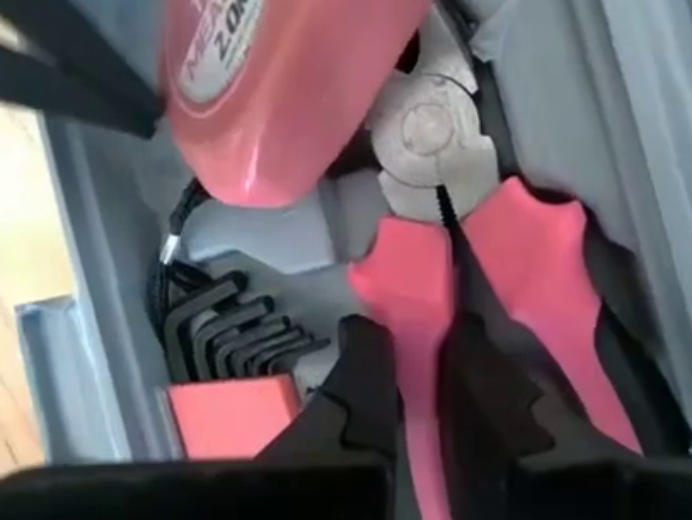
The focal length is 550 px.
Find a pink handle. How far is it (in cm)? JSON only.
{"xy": [403, 278], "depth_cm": 9.8}
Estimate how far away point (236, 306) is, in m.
0.120
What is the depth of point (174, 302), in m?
0.125
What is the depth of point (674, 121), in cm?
8.5
